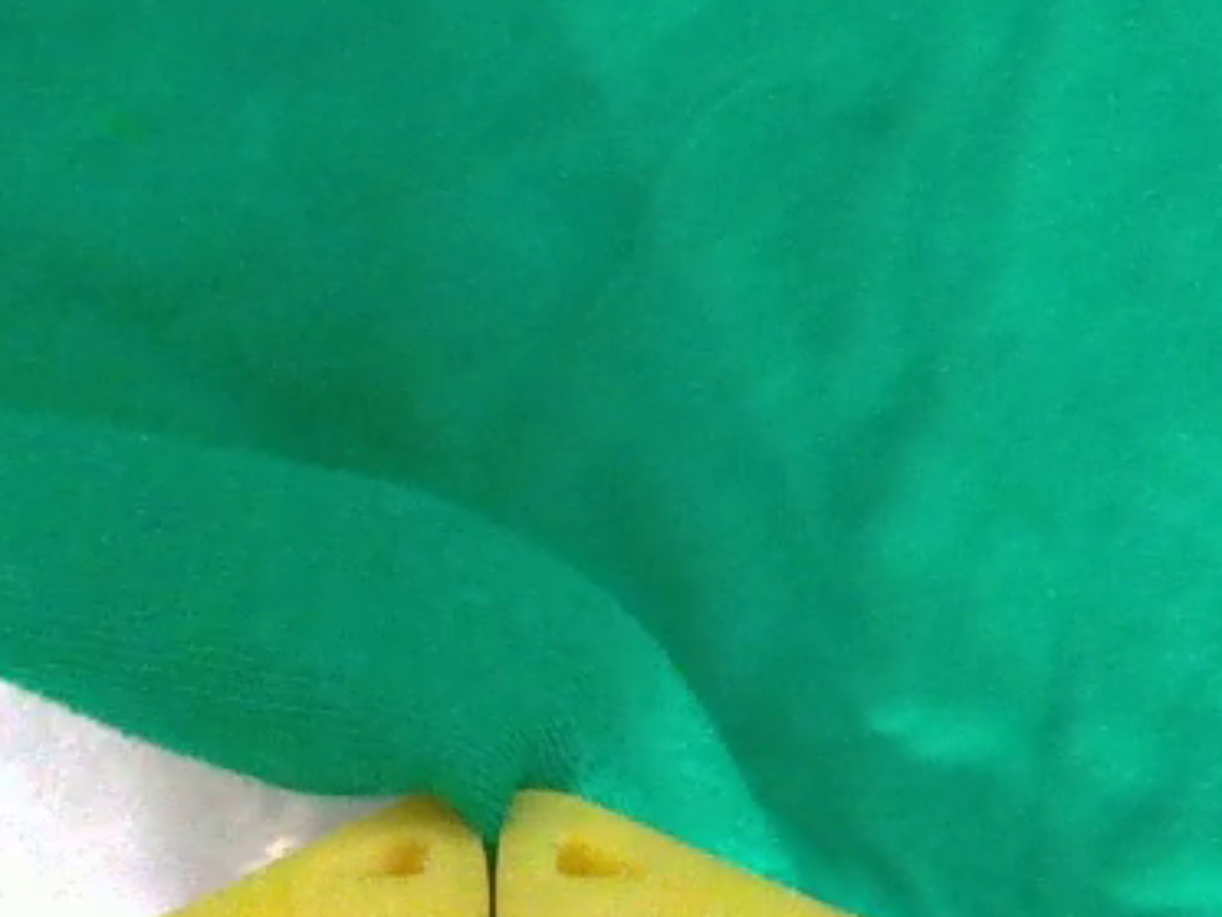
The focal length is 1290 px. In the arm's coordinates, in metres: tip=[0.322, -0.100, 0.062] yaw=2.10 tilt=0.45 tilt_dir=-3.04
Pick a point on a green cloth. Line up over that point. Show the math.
Green cloth: at (537, 721)
Where the gripper would land: (467, 811)
Gap right in the image ≈ 0.007 m
Gap up in the image ≈ 0.005 m
Image right, in the arm's axes = (cos(yaw), sin(yaw)) = (cos(2.10), sin(2.10)) = (-0.505, 0.863)
Image up, in the arm's axes = (-sin(yaw), cos(yaw)) = (-0.863, -0.505)
Move = gap right * image right + gap up * image up = 0.007 * (-0.505, 0.863) + 0.005 * (-0.863, -0.505) = (-0.008, 0.004) m
Goal = tip + move = (0.322, -0.100) + (-0.008, 0.004) = (0.314, -0.096) m
Distance to move = sqrt((-0.008)^2 + 0.004^2) = 0.009 m
Lined up before the move (within 0.02 m)? 0.009 < 0.02, so yes
